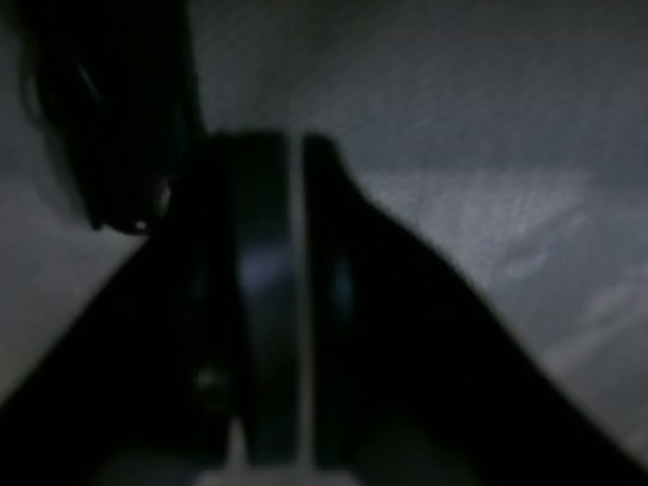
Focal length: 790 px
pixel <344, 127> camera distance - 680 mm
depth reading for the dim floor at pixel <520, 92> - 673 mm
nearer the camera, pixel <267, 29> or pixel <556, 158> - pixel <267, 29>
